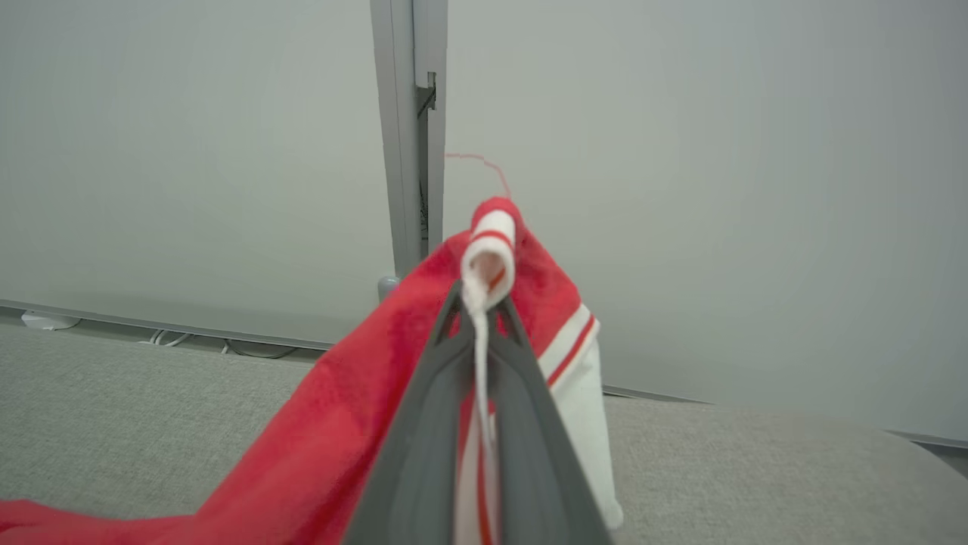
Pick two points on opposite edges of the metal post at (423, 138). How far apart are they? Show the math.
Actual size ≈ 6.6 cm
Edge pixels: (383, 138), (445, 138)
Size in pixels = 445 - 383 = 62 px
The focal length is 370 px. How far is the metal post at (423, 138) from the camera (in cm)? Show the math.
Depth = focal length × actual size / size in pixels = 370 × 6.6 / 62 = 39.4 cm
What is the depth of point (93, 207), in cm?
46.4
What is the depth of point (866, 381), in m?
0.513
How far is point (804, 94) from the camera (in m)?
0.315
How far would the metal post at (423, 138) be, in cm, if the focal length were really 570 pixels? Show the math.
Depth = focal length × actual size / size in pixels = 570 × 6.6 / 62 = 60.7 cm
